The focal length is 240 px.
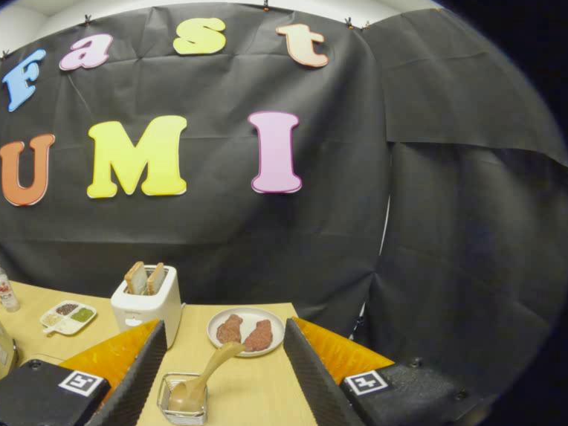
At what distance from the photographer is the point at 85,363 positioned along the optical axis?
0.180 feet

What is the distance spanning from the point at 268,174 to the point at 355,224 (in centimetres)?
39.6

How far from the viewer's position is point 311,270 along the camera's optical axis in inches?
35.18

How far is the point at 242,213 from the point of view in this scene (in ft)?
2.607

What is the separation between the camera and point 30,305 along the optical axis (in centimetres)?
38.5

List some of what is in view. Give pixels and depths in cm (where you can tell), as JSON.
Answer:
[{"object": "table", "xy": [252, 412]}, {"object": "plate", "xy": [219, 341]}, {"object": "wire chopstick holder", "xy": [184, 407]}, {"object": "small divided dish", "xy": [68, 317], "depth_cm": 41.1}]

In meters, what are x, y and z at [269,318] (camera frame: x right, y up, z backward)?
(-0.026, -0.331, -0.611)

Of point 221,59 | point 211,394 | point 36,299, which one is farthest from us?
point 221,59

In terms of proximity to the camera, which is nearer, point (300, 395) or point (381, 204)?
point (300, 395)

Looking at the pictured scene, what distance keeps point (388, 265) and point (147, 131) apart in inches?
41.16

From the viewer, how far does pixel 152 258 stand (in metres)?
0.718

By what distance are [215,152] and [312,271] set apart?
0.605 m

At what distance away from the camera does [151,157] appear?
2.276 ft

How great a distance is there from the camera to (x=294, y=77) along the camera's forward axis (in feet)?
2.594

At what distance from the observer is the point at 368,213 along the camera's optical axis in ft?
2.971

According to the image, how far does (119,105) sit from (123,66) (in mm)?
210

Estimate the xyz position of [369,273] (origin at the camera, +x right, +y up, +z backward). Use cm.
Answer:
(37.9, -27.4, -95.0)

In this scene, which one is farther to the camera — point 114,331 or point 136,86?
point 136,86
